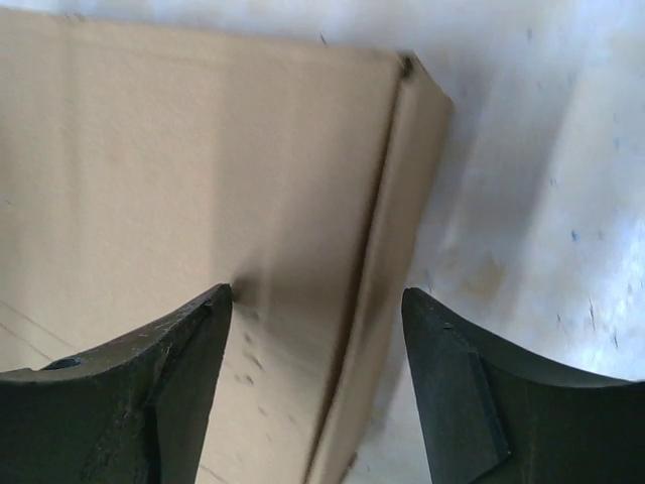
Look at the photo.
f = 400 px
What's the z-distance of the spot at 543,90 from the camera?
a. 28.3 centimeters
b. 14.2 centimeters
b
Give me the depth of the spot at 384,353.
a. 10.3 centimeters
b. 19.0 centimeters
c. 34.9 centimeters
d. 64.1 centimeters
b
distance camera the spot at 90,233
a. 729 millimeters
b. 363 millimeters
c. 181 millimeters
c
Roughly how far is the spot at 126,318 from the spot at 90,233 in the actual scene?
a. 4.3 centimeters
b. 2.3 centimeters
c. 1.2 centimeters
a
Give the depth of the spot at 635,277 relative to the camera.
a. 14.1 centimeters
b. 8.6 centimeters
a
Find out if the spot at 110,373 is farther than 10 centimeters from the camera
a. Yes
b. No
b
